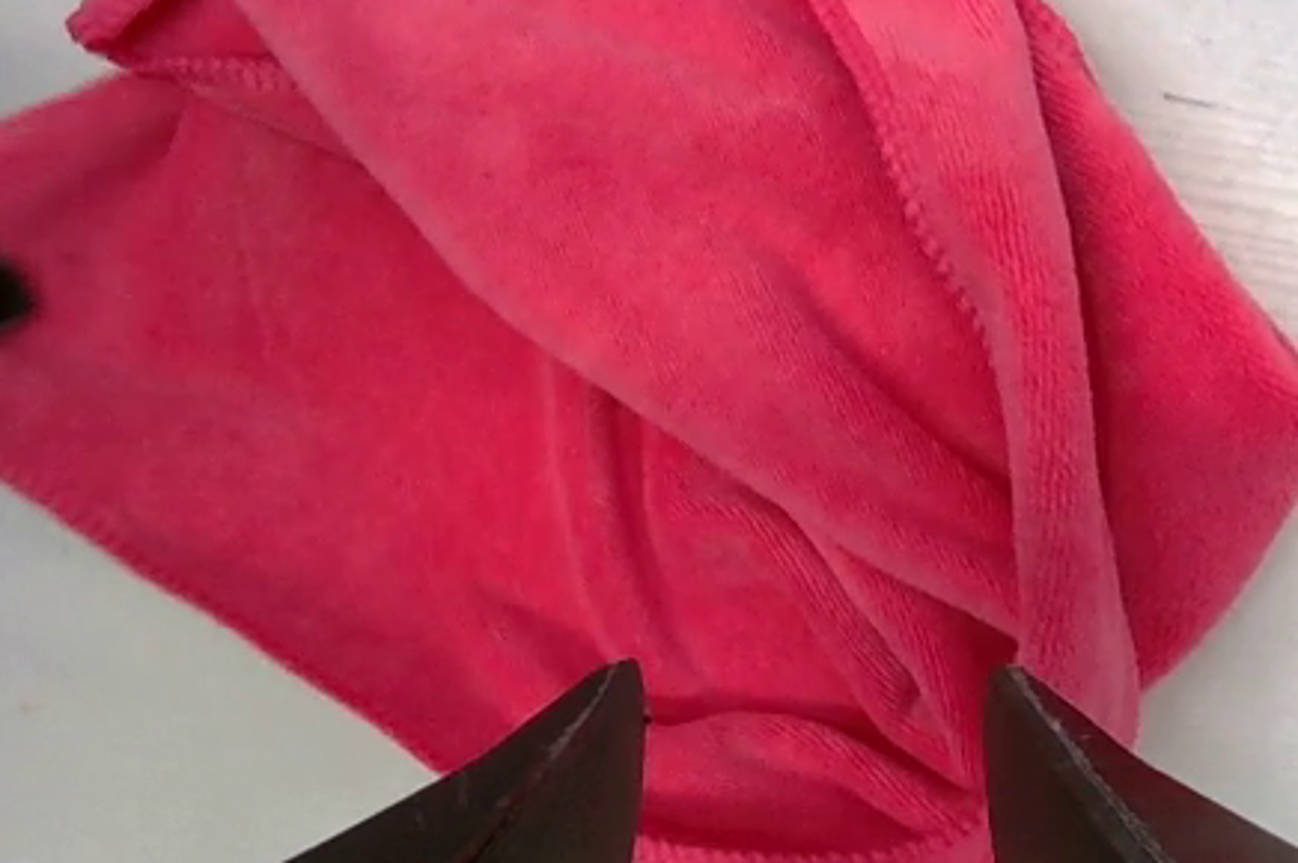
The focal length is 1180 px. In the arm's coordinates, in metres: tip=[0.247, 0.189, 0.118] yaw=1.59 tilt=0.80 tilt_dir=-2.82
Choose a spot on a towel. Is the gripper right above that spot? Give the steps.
Towel: pixel (590, 242)
Where the gripper would land: (934, 600)
Gap right in the image ≈ -0.067 m
Gap up in the image ≈ 0.068 m
Image right, in the arm's axes = (cos(yaw), sin(yaw)) = (cos(1.59), sin(1.59)) = (-0.019, 1.000)
Image up, in the arm's axes = (-sin(yaw), cos(yaw)) = (-1.000, -0.019)
Move = gap right × image right + gap up × image up = -0.067 × (-0.019, 1.000) + 0.068 × (-1.000, -0.019) = (-0.067, -0.068) m
Target = tip + move = (0.247, 0.189) + (-0.067, -0.068) = (0.180, 0.121) m
Length of the move = √((-0.067)² + (-0.068)²) = 0.095 m
Lined up (within 0.02 m)? 0.095 ≥ 0.02, so no
